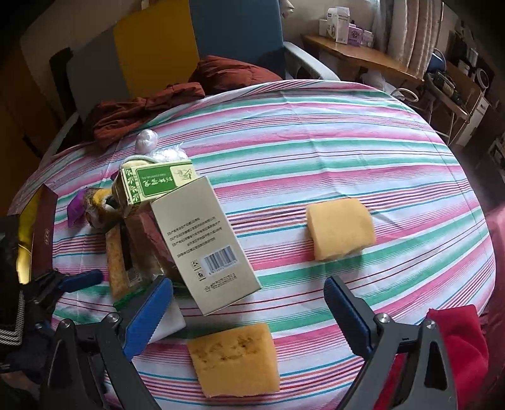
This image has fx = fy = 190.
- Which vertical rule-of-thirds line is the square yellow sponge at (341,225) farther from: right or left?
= left
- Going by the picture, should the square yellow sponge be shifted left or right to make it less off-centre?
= left
